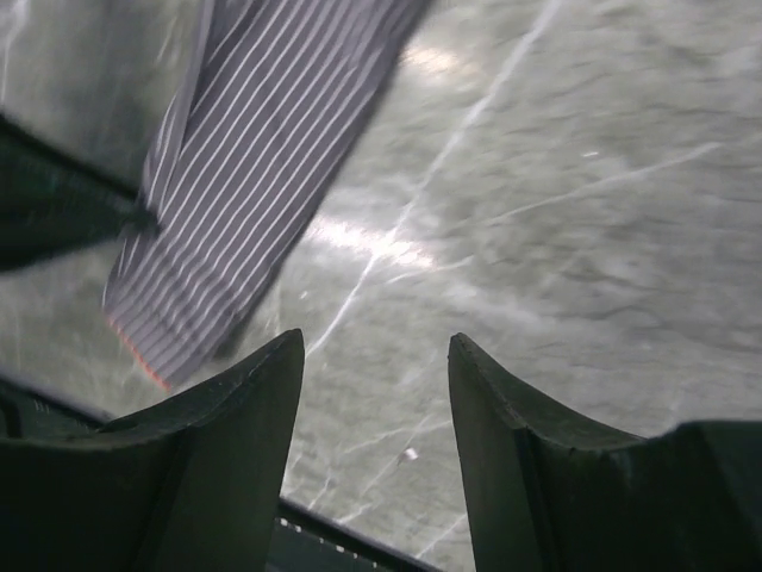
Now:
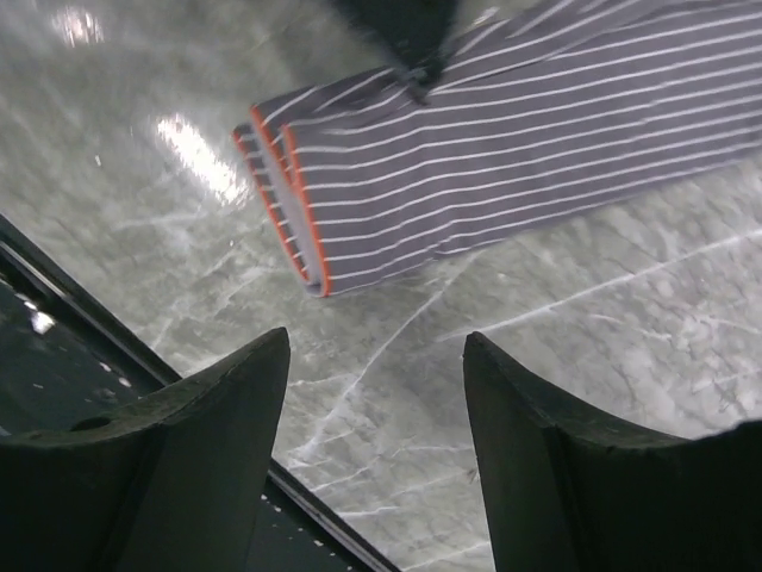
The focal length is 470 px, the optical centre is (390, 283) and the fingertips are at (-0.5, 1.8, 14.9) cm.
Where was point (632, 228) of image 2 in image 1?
[362, 194]
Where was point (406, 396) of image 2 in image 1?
[312, 413]
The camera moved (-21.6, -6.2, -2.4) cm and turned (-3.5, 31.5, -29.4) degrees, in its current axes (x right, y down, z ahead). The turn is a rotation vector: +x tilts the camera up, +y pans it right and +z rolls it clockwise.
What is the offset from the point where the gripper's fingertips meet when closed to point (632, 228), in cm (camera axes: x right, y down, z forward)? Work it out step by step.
Same point in image 1: (362, 194)
Lens distortion: small
Without the rotation = (362, 194) rotated by (3.5, -31.5, 29.4) degrees = (145, 69)
Disparity in x = 145 - 632 = -487 px
Pixels from centre = 145 - 390 = -245 px
Depth = (focal length * move right - pixels from centre * move ahead) / disparity = (470 * (-21.6) - (-245) * (-2.4)) / (-487) = (-10152 - 588) / (-487) = -10740 / (-487) = 22.1 cm
Right of the camera: about 11.5 cm
Down from the camera: about -2.6 cm
From the fingertips = (right, down, depth) - fingertips = (11.5, -2.6, 22.1) - (-0.5, 1.8, 14.9) = (12.0, -4.4, 7.2) cm
Between the fingers? no
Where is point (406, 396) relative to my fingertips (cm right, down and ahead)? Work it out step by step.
Same point in image 1: (312, 413)
Lens distortion: small
Without the rotation = (312, 413) rotated by (3.5, -31.5, 29.4) degrees = (-75, 268)
Disparity in x = -75 - 406 = -481 px
Pixels from centre = -75 - 390 = -465 px
Depth = (focal length * move right - pixels from centre * move ahead) / disparity = (470 * (-21.6) - (-465) * (-2.4)) / (-481) = (-10152 - 1116) / (-481) = -11268 / (-481) = 23.4 cm
Right of the camera = (x - centre x) * depth / focal length = (406 - 390) * 23.4 / 470 = 0.8 cm
Down from the camera = (y - centre y) * depth / focal length = (396 - 283) * 23.4 / 470 = 5.6 cm
From the fingertips = (right, down, depth) - fingertips = (0.8, 5.6, 23.4) - (-0.5, 1.8, 14.9) = (1.3, 3.8, 8.5) cm
Between the fingers? no
